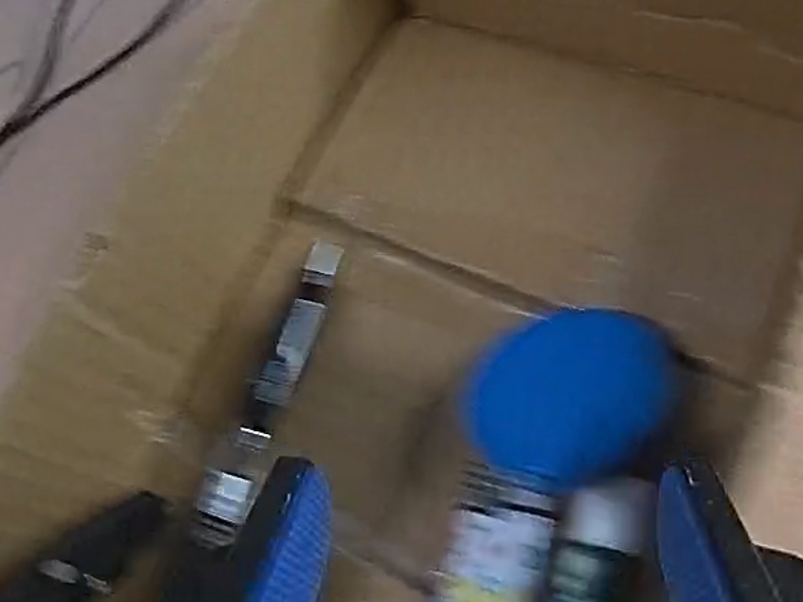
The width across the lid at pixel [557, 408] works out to 0.052 m.
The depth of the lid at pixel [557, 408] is 0.199 m.
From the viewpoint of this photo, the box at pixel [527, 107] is 0.259 m away.
